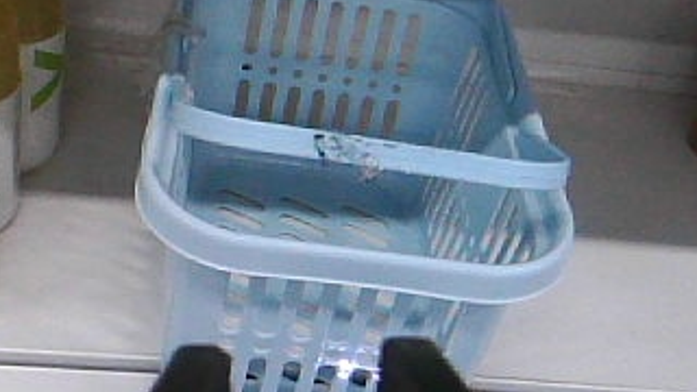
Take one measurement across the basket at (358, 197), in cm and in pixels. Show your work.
Real size ≈ 19.5 cm
Opposite edges: (143, 167), (572, 228)
Size in the image = √((572 − 143)² + (228 − 167)²) = 433 px
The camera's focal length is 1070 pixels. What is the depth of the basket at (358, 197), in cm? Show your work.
Distance = focal length × real size ÷ size in the image = 1070 × 19.5 ÷ 433 = 48.2 cm
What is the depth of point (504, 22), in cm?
62.6
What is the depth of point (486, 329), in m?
0.50
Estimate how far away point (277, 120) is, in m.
0.71
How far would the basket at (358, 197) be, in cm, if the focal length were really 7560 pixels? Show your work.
Distance = focal length × real size ÷ size in the image = 7560 × 19.5 ÷ 433 = 340.5 cm
